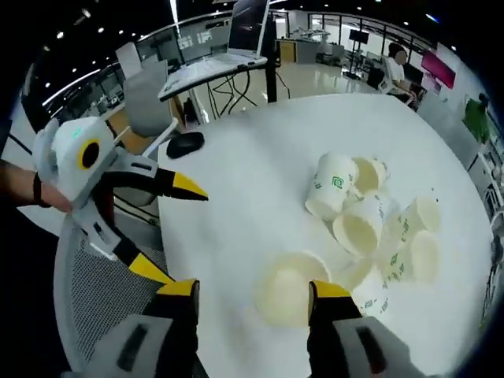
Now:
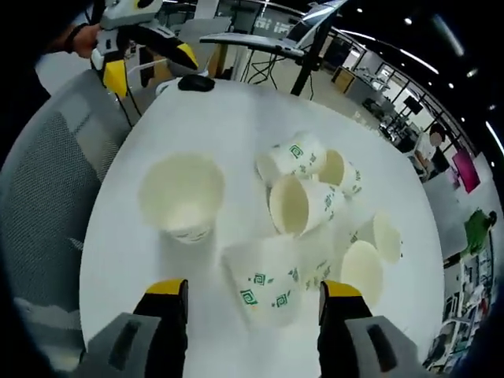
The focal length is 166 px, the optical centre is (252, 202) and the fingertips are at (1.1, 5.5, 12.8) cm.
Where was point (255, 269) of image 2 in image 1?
[364, 299]
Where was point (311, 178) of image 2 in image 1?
[358, 198]
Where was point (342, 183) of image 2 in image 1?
[379, 184]
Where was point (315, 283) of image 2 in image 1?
[395, 277]
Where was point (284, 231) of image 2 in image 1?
[356, 252]
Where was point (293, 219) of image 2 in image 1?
[361, 241]
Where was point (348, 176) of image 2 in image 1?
[381, 175]
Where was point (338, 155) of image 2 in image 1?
[365, 161]
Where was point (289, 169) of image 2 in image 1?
[340, 201]
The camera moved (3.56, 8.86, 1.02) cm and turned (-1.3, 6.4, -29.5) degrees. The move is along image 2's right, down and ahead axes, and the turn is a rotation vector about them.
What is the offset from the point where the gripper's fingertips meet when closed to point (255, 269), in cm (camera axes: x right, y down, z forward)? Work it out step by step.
Same point in image 1: (364, 299)
Lens distortion: too large to triangulate
Depth ≈ 12.4 cm
Right of the camera ≈ 0.2 cm
Down from the camera ≈ 5.3 cm
From the fingertips = (right, down, depth) - fingertips = (0.2, 5.3, 12.4) - (1.1, 5.5, 12.8) = (-0.9, -0.2, -0.4) cm
Is that point where the fingertips would close? yes
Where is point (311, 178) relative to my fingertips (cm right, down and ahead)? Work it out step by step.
Same point in image 1: (358, 198)
Lens distortion: too large to triangulate
Depth ≈ 23.3 cm
Right of the camera ≈ 8.7 cm
Down from the camera ≈ -3.6 cm
From the fingertips = (right, down, depth) - fingertips = (8.7, -3.6, 23.3) - (1.1, 5.5, 12.8) = (7.6, -9.1, 10.5) cm
Is that point where the fingertips would close? no
